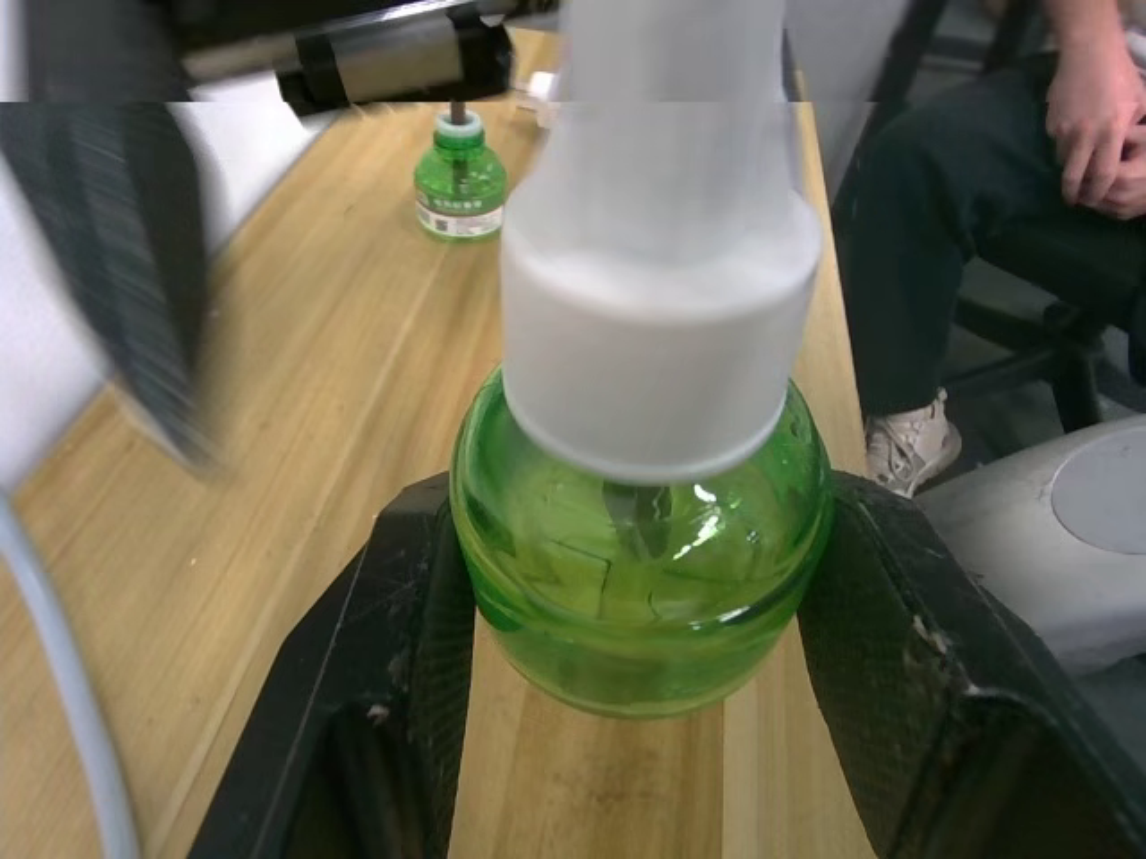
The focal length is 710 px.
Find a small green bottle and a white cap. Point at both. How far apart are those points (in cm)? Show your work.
Small green bottle: at (459, 178), depth ≈ 30.8 cm
White cap: at (663, 240), depth ≈ 5.4 cm
Offset in the image plane ≈ 11.1 cm
Depth offset = 30.8 - 5.4 = 25.4 cm
Total distance = √(offset in the image plane² + depth offset²) = √(11.1² + 25.4²) = 27.7 cm
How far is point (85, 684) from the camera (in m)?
0.170
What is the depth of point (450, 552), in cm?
7.4
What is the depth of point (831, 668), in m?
0.077
